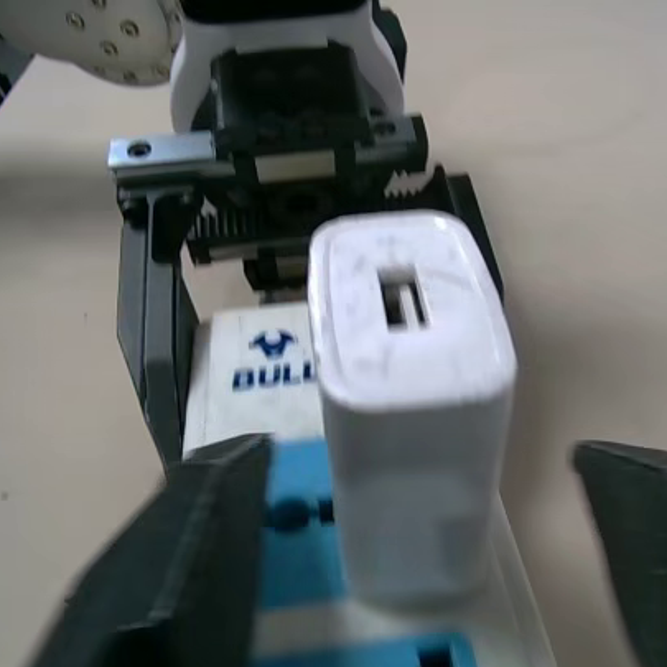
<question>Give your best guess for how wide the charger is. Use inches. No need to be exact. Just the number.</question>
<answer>1</answer>
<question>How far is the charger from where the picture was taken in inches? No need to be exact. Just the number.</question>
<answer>3</answer>
